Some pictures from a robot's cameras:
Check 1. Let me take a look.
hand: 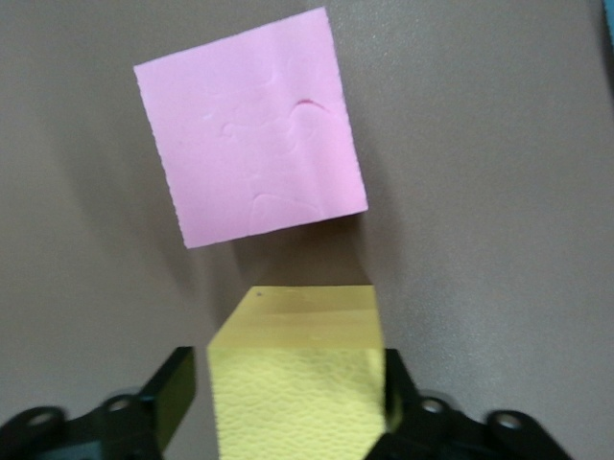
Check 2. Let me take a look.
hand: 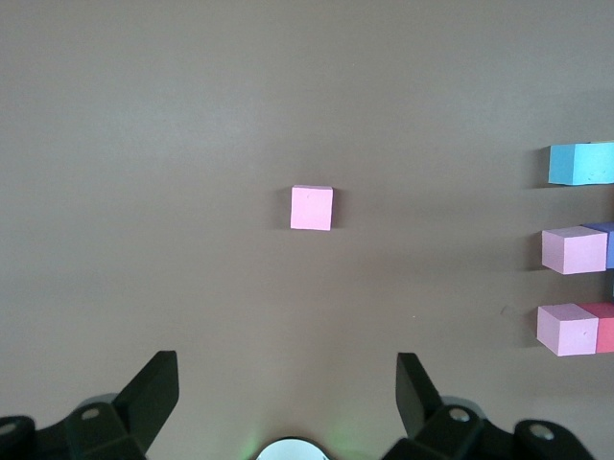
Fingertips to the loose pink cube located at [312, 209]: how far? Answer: roughly 40.5 cm
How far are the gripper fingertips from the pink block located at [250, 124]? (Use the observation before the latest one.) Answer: roughly 10.9 cm
